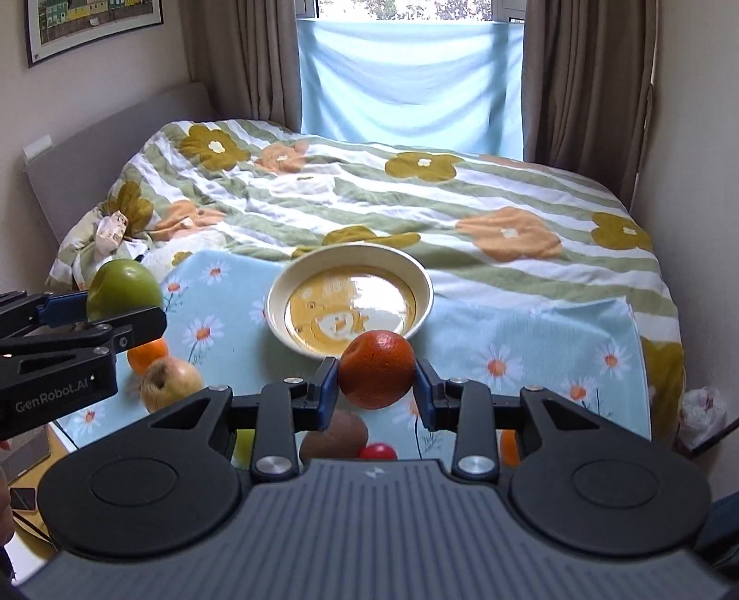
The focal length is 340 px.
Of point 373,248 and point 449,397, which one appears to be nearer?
point 449,397

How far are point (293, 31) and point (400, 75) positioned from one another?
577 millimetres

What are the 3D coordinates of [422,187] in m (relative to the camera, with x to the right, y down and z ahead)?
(0.159, -0.308, 1.066)

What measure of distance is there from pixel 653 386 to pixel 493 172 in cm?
87.9

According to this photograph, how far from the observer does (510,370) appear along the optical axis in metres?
0.348

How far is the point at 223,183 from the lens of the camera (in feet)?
3.846

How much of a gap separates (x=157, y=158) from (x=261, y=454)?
1.447m

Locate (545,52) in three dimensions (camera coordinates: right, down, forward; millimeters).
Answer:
(691, -929, 1021)

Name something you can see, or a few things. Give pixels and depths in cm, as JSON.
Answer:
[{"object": "mandarin", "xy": [377, 369], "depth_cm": 12.5}, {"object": "daisy cloth", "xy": [531, 342], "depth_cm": 37.5}, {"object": "pale apple", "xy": [171, 383], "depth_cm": 28.3}, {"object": "empty bowl", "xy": [277, 303], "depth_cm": 41.8}, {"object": "cherry tomato", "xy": [379, 450], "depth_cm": 26.8}, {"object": "kiwi", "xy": [335, 439], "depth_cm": 27.0}]

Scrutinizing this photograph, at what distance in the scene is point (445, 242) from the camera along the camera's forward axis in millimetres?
812

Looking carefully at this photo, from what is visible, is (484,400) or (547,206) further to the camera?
(547,206)

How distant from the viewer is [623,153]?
1.086 metres

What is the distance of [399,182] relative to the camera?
110.8 centimetres

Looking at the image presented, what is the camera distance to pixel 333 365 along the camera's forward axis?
128mm

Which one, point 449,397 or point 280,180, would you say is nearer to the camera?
point 449,397

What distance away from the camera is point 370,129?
1.627m

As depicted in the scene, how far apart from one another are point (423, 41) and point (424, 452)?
5.287 feet

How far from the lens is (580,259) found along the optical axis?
2.490 feet
